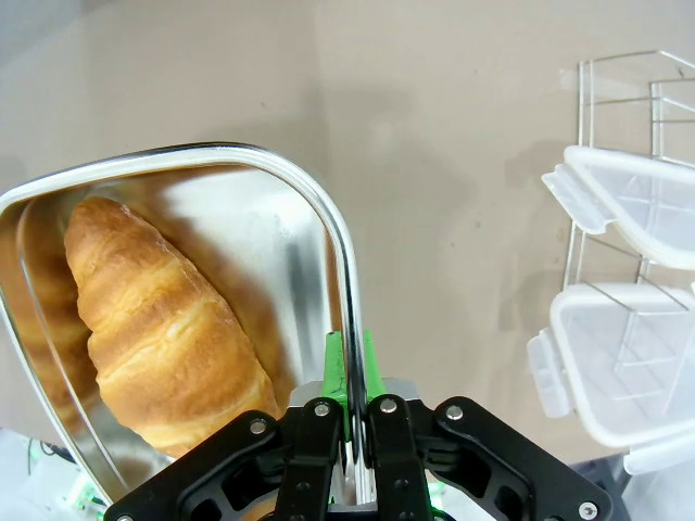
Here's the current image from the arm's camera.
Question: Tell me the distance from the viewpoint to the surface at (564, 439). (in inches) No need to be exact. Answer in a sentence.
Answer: Measured from the camera, the surface at (564, 439) is 15 in away.

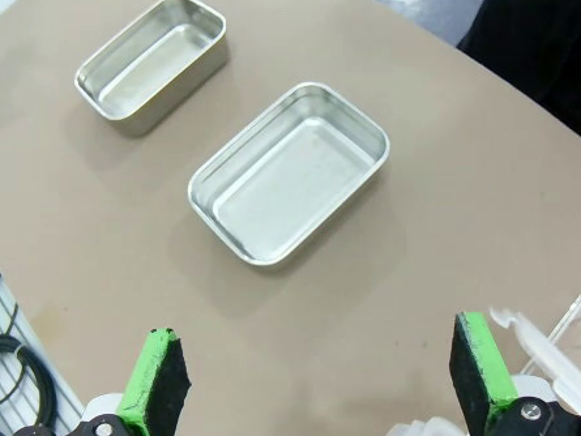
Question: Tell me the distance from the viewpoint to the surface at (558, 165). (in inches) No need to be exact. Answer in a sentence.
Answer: Measured from the camera, the surface at (558, 165) is 19 in away.

